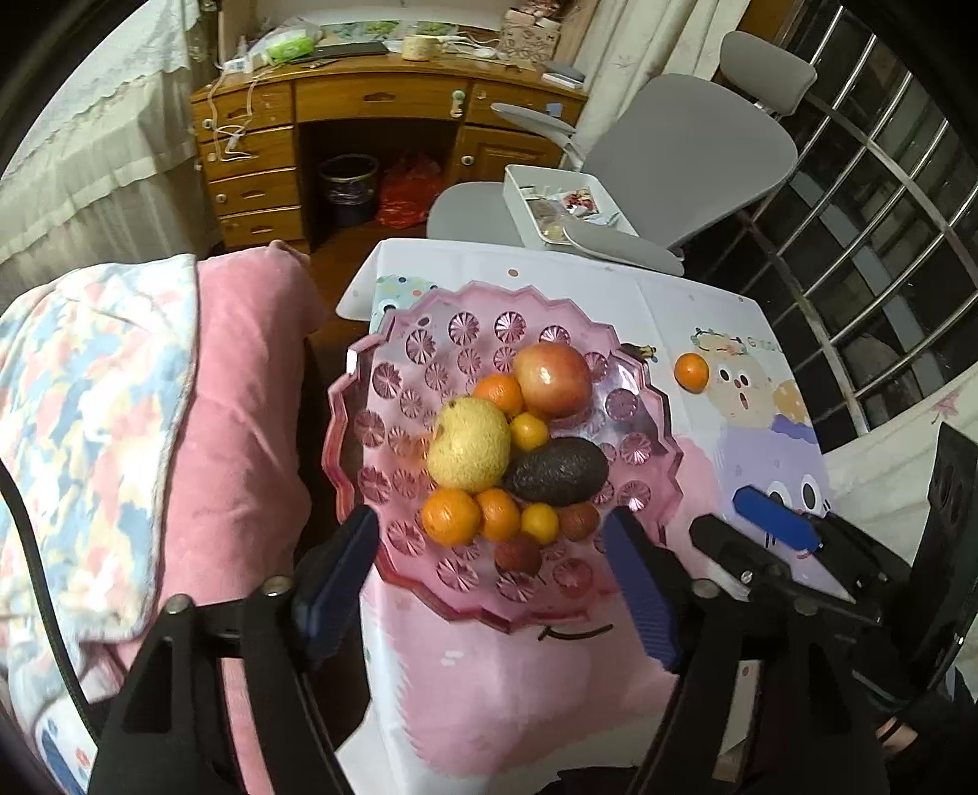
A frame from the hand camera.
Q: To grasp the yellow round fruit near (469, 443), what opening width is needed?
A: ~56 mm.
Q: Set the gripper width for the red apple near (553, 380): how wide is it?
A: ~60 mm.
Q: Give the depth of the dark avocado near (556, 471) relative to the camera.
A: ~275 mm.
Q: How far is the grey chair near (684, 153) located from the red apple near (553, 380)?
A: ~672 mm.
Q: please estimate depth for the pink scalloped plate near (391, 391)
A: ~295 mm.
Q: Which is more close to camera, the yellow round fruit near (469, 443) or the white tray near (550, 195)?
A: The yellow round fruit.
